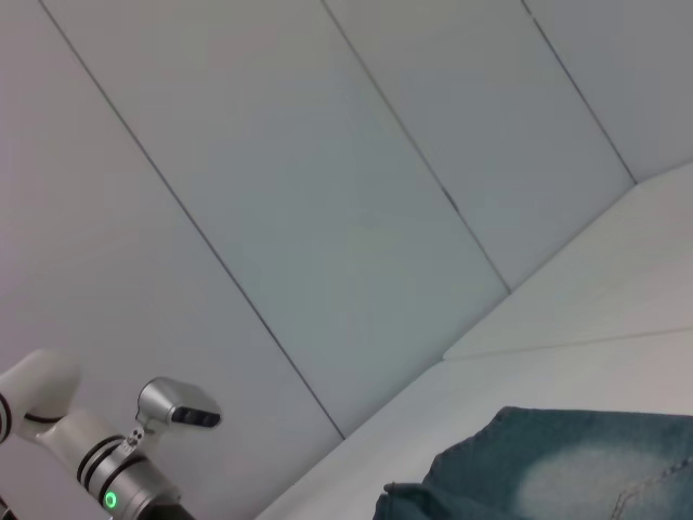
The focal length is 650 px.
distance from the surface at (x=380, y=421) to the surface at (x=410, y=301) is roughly 21 cm
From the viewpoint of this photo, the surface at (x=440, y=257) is 108 cm away.
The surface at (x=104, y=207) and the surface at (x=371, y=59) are 49 cm apart.
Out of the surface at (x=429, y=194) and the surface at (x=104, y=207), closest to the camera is the surface at (x=104, y=207).
